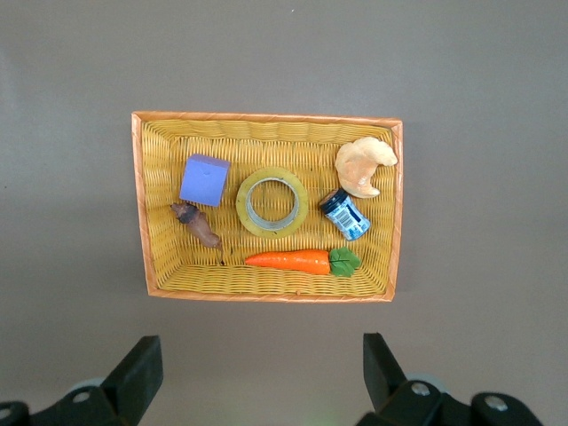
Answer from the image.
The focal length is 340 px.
- From the camera's view, which side of the gripper is the orange carrot on, left or right? Format: JSON
- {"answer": "right"}
- Fill the blank with left or right so the sentence is incorrect for the camera view: 'The gripper is not to the ___ of the orange carrot.'
Format: JSON
- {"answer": "left"}
